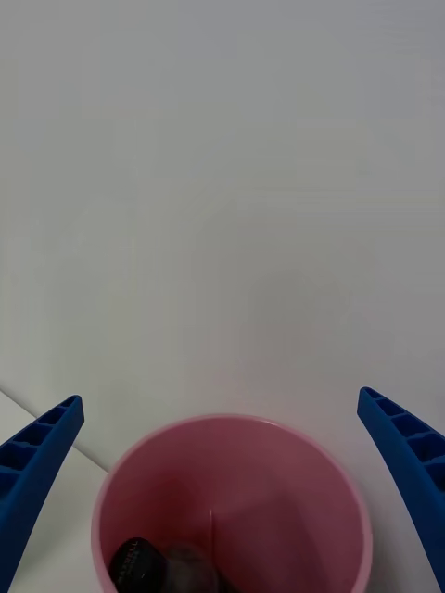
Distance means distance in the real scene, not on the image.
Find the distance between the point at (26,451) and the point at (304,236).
The distance is about 8.7 inches.
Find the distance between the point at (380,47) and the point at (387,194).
The distance is about 3.3 inches.
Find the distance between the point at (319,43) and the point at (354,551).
The distance is about 12.5 inches.
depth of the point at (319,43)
The point at (319,43) sits about 9.1 inches away.
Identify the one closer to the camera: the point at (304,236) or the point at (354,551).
It's the point at (354,551).
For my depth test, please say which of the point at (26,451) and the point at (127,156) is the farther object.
The point at (127,156) is the farther one.
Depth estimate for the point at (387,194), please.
Estimated at 9.1 inches.
